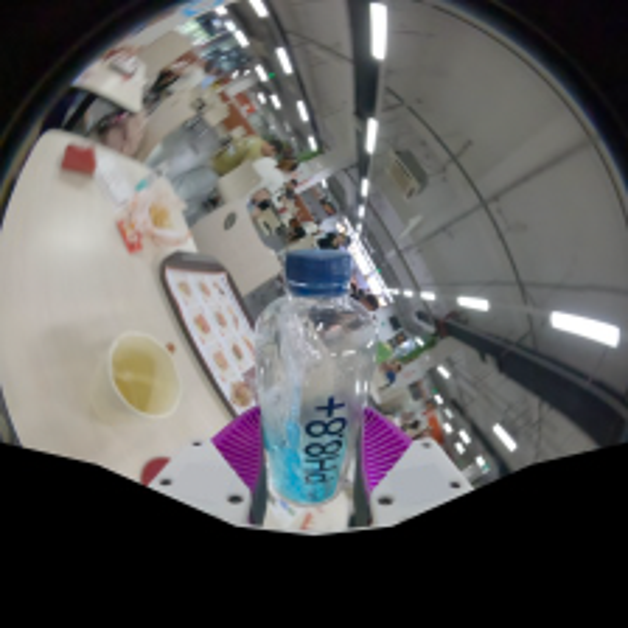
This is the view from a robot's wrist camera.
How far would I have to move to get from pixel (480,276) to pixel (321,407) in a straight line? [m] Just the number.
4.957
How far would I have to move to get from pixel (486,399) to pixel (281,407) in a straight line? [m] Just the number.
7.498
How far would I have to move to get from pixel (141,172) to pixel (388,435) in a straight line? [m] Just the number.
0.745
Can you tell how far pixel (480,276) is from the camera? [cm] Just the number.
385.2
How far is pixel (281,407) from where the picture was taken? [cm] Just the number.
9.9
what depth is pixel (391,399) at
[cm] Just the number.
624.9
